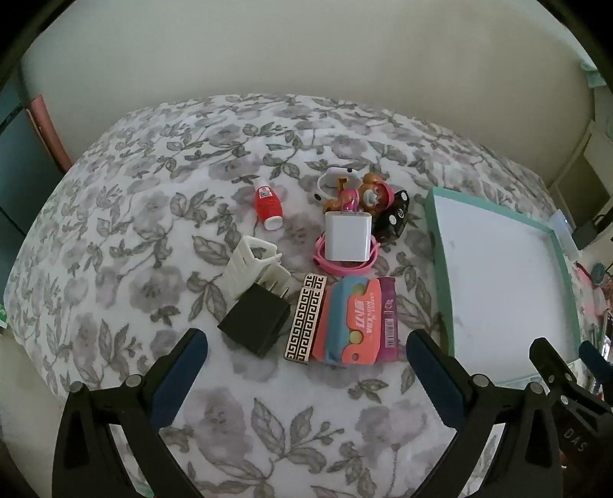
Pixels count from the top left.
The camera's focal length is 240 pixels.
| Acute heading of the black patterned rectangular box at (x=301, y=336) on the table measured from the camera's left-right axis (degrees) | 77 |
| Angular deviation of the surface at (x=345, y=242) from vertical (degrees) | 44 |
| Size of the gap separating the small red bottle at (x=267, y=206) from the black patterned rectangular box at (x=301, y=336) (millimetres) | 66 |
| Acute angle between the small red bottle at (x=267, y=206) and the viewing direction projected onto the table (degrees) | 22 |
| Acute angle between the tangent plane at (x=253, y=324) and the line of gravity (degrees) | 87 |
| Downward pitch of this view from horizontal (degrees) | 59 |
